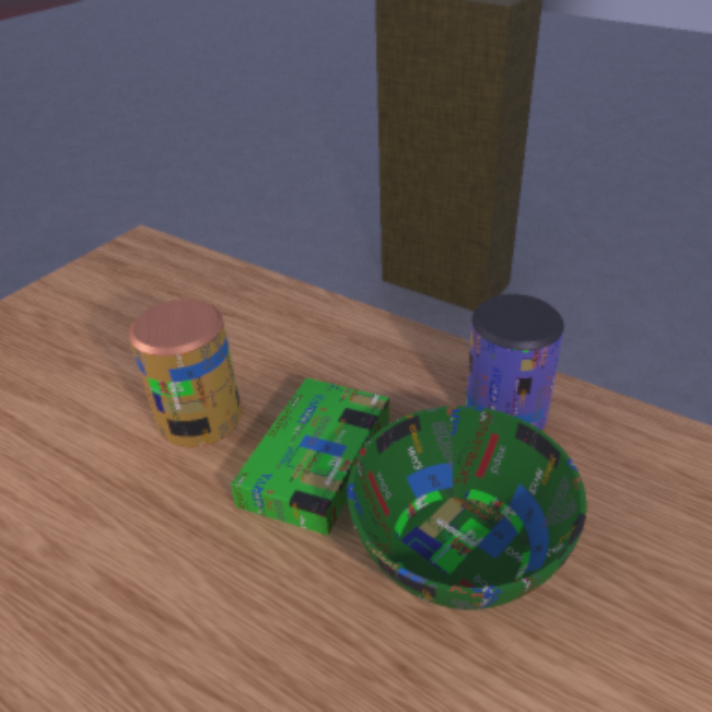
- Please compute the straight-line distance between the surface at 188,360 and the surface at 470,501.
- About 0.25 meters
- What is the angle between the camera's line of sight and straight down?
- About 51 deg
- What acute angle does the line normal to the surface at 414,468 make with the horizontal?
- About 29 deg
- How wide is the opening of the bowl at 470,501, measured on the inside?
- About 0.15 meters
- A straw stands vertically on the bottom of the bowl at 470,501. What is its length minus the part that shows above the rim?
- About 0.07 meters
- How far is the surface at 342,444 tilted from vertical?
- About 90 deg
